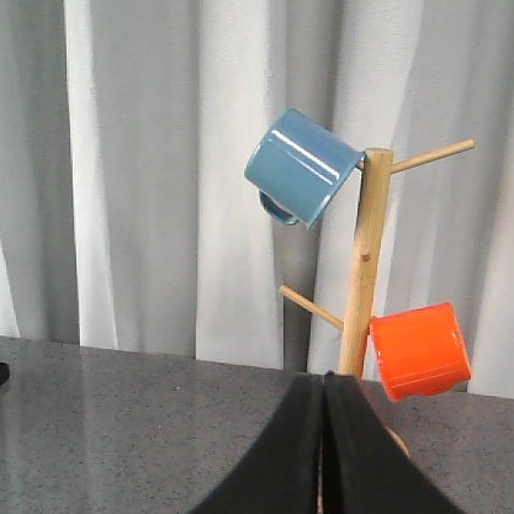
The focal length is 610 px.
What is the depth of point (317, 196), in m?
0.444
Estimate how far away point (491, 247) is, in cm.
63.2
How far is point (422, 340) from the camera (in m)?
0.484
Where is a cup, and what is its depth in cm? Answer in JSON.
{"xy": [301, 164], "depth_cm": 44.2}
